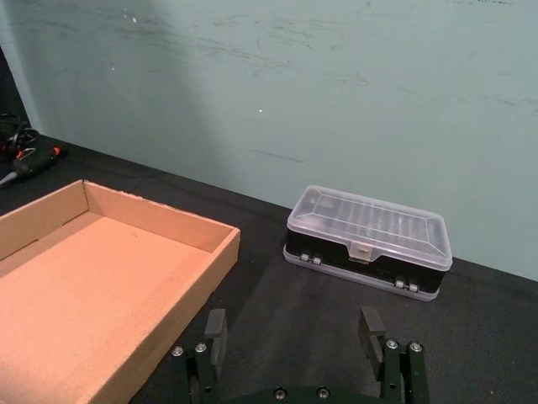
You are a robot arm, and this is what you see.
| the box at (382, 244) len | 152mm |
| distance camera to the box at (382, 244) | 308mm |
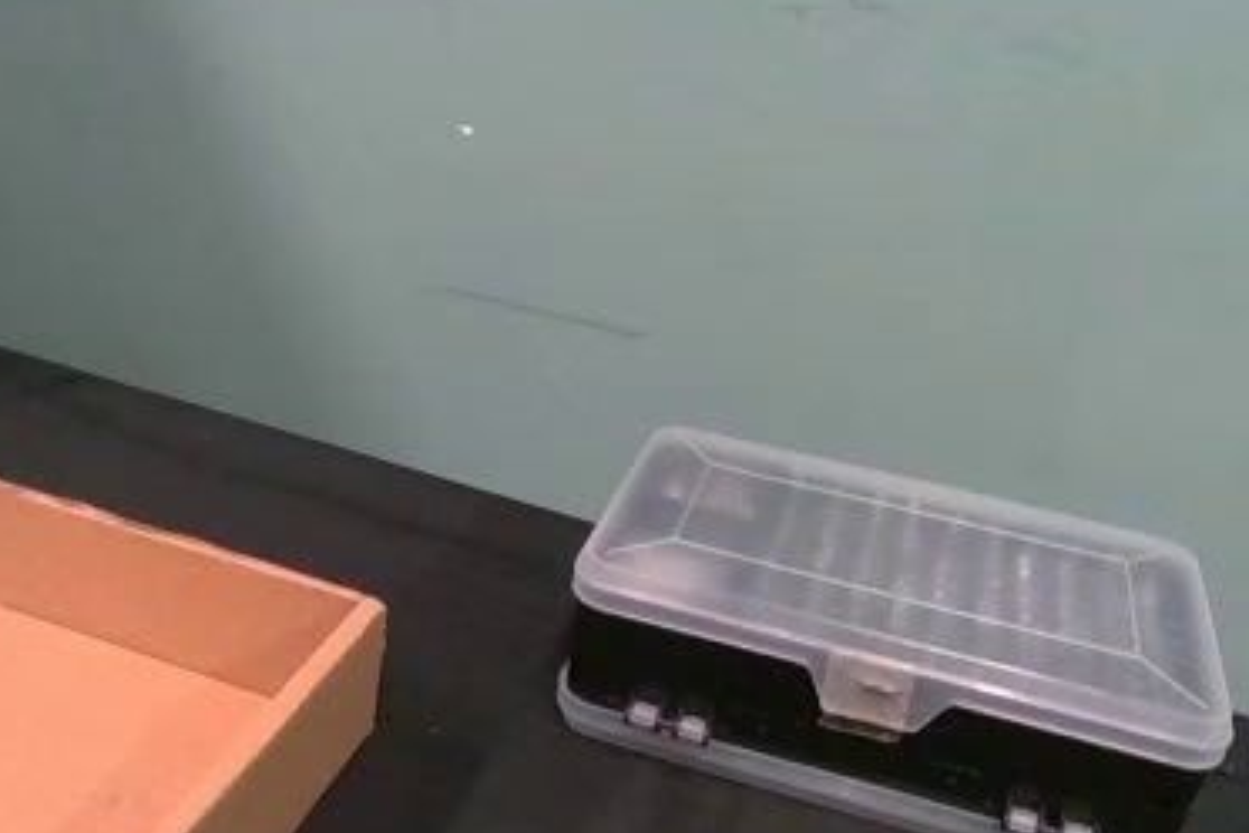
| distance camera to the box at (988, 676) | 304mm |
